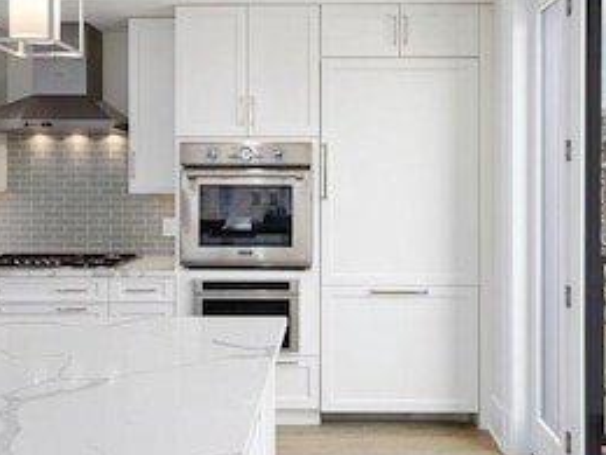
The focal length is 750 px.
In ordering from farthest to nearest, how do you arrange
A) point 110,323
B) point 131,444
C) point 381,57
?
point 381,57 → point 110,323 → point 131,444

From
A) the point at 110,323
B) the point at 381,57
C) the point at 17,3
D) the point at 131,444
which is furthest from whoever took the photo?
the point at 381,57

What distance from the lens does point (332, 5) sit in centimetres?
397

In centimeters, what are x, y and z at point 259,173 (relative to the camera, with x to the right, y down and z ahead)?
(-23, -30, 404)

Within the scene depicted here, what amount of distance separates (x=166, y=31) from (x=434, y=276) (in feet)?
6.71

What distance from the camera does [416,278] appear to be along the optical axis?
13.4 ft

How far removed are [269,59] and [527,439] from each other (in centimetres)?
233

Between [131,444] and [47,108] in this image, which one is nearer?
[131,444]

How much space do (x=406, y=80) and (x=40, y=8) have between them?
2.36 metres

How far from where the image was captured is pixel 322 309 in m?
4.10

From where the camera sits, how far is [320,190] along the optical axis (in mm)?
4037

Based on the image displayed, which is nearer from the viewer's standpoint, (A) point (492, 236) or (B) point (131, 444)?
(B) point (131, 444)

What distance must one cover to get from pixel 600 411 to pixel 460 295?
53.1 inches

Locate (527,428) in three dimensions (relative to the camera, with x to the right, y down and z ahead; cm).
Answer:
(109, 96, 370)

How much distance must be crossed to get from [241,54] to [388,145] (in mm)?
930

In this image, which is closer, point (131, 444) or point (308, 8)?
point (131, 444)

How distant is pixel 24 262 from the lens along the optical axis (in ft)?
14.0

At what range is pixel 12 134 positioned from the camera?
4.71 meters

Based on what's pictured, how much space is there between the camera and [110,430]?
149 cm

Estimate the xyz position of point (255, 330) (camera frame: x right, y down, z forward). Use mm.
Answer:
(-151, 322, 2445)

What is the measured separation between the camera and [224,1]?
13.1 feet

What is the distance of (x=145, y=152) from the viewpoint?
4.31 meters

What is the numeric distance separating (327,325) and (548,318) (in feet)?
3.92
